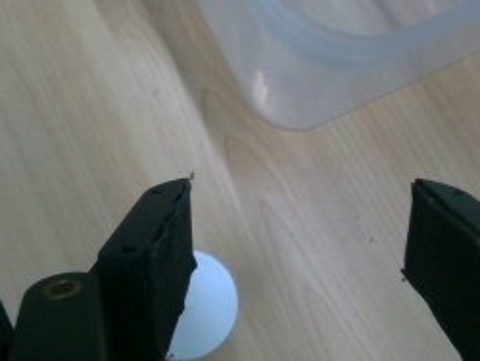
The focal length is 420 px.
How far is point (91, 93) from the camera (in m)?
0.22
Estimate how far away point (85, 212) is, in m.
0.21
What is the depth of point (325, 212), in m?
0.22
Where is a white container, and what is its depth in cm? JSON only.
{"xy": [204, 306], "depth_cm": 15.4}
